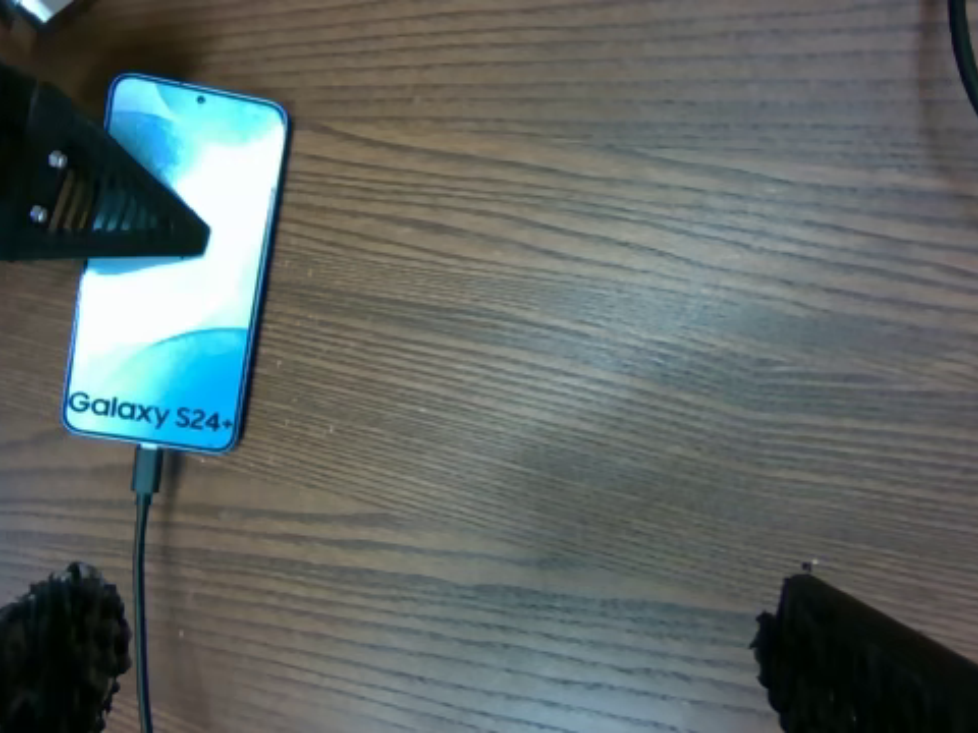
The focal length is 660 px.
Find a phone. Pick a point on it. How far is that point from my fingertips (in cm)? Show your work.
Where the fingertips would meet: at (454, 606), depth: about 9.5 cm
Phone: at (166, 322), depth: about 28.9 cm
Forward = object depth - fingertip depth = 28.9 - 9.5 = 19.4 cm
Right of the fingertips: about -12.7 cm
Down from the fingertips: about -5.3 cm
Distance = sqrt(forward^2 + right^2 + down^2) = sqrt(19.4^2 + (-12.7)^2 + (-5.3)^2) = 23.8 cm
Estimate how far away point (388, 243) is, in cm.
28.4
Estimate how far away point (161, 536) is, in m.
0.315
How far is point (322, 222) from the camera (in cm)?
29.3
